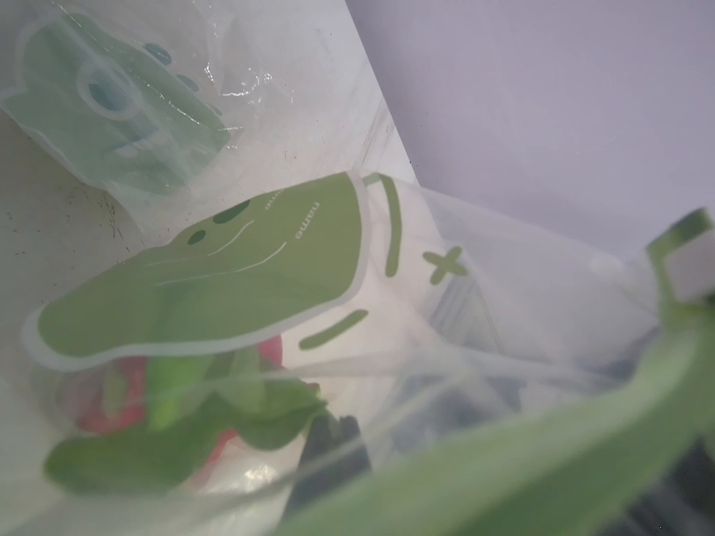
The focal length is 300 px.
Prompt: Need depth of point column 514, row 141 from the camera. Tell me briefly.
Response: From the lens, point column 514, row 141 is about 54.1 cm away.

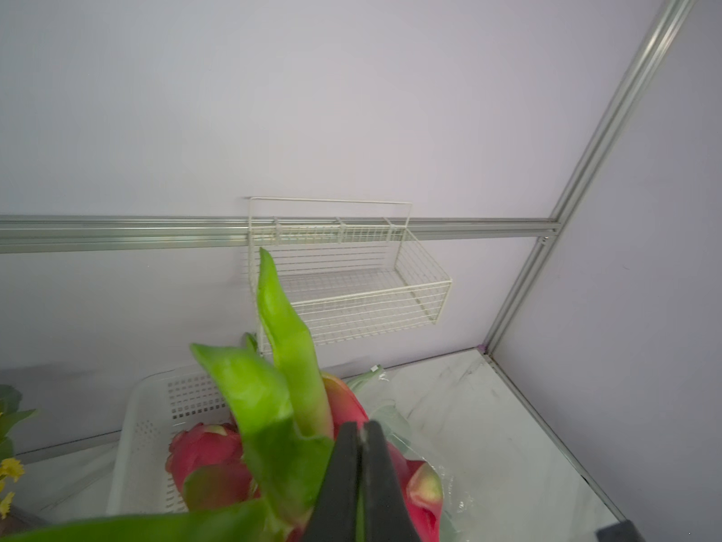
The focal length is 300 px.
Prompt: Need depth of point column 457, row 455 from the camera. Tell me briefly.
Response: From the lens, point column 457, row 455 is about 64.6 cm away.

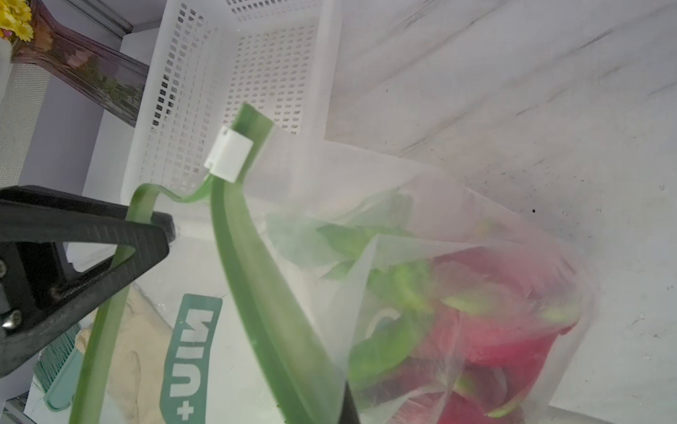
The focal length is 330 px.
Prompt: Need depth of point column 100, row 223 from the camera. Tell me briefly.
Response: From the lens, point column 100, row 223 is about 14.1 cm away.

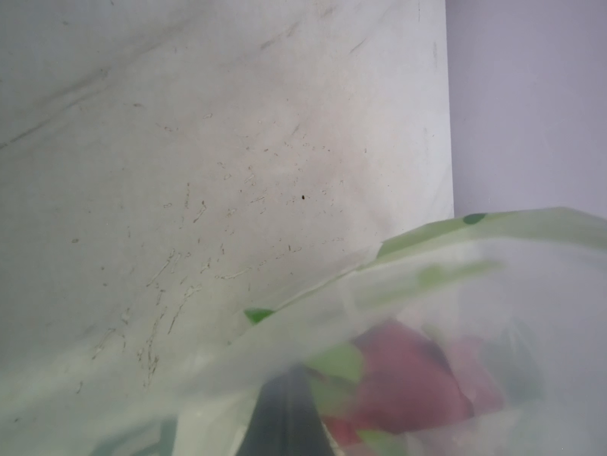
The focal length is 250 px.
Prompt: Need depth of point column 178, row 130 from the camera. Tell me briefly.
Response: From the lens, point column 178, row 130 is about 12.7 cm away.

